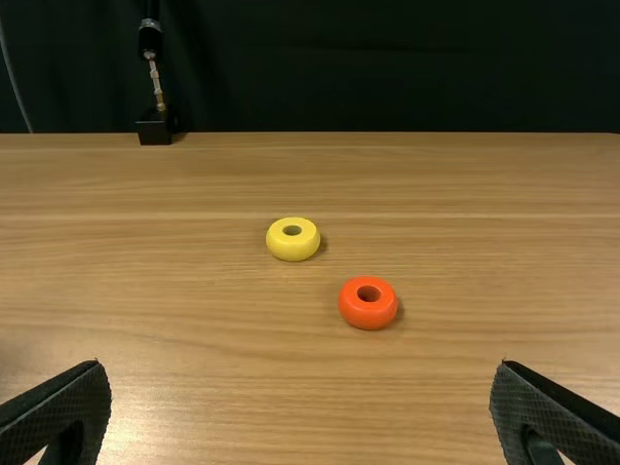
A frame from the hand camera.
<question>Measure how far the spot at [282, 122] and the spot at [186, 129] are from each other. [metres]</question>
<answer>0.181 m</answer>
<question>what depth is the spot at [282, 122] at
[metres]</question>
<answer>0.716 m</answer>
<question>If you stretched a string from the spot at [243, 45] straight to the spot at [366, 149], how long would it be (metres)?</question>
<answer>0.285 m</answer>
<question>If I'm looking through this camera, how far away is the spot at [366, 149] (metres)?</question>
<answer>0.555 m</answer>
